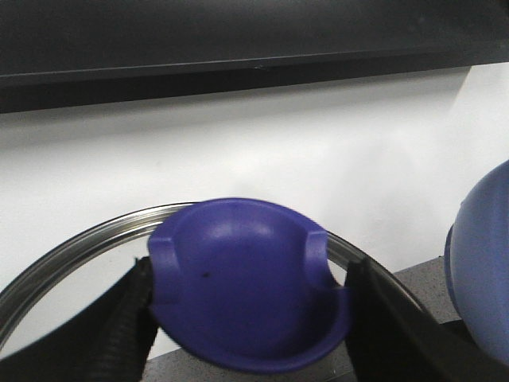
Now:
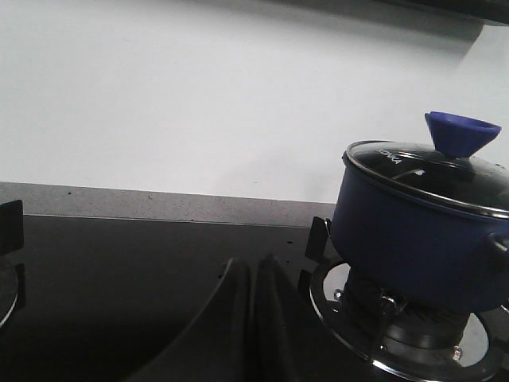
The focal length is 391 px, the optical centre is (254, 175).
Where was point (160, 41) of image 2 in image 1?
[57, 208]
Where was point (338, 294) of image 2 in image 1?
out of view
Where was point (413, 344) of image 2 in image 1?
out of view
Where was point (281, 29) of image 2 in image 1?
[236, 134]
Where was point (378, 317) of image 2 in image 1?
out of view
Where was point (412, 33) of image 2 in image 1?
[402, 86]
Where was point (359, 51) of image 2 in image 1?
[340, 126]
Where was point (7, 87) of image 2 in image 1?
out of view
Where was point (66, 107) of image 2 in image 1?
out of view
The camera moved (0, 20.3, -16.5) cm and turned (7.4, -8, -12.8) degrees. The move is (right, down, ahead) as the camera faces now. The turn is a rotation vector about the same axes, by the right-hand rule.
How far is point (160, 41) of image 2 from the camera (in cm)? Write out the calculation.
Match in image 1: (57, 208)
Lens distortion: small
With the camera's turn undone = (57, 208) rotated by (-7.4, 8, 12.8) degrees = (111, 219)
Parallax in y = 219 - 41 = 178 px
Pixels from centre = 219 - 175 = 44 px
Depth = (focal length × move down - pixels from centre × move ahead) / parallax = (391 × 20.3 - 44 × (-16.5)) / 178 = (7937.3 - (-726)) / 178 = 8663.3 / 178 = 48.7 cm
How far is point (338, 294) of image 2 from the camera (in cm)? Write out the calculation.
Match in image 1: out of view, so can't triangulate
Depth ≈ 38.3 cm
